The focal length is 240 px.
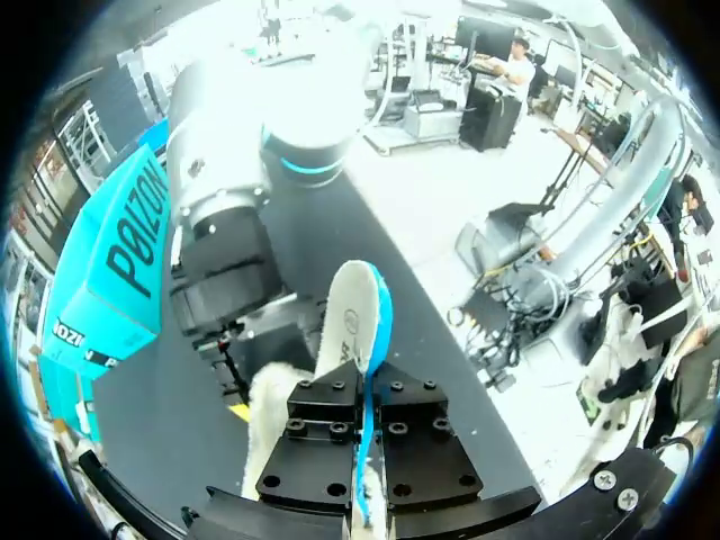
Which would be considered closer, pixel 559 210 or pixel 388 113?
pixel 559 210

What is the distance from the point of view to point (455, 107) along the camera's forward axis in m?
1.491

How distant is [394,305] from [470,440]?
177 mm

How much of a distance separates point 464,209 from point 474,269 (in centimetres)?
54.9

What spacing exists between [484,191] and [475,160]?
41.3 centimetres

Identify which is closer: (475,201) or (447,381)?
(447,381)

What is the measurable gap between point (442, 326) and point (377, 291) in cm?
17.3

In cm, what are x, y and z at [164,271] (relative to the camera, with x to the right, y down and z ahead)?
(-33.0, -0.8, 28.6)

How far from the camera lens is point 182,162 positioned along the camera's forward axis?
12.6 cm

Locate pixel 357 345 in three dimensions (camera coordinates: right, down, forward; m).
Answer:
(-0.004, 0.035, 0.116)

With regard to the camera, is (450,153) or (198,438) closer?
(198,438)

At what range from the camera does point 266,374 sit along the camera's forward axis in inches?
7.33

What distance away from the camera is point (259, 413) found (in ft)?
0.558

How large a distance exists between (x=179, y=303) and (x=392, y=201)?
1332 mm

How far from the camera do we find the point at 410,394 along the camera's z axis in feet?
0.261

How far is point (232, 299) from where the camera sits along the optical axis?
13.2cm

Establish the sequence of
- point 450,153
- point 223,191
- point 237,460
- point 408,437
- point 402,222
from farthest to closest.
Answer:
point 450,153 → point 402,222 → point 237,460 → point 223,191 → point 408,437

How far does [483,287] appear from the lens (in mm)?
932

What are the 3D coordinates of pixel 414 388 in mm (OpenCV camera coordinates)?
(19, 43, 83)

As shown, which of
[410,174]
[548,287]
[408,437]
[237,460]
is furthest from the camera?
[410,174]

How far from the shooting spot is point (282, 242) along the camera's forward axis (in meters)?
0.308

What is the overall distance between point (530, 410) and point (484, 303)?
0.597m

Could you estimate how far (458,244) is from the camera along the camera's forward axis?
0.982 meters
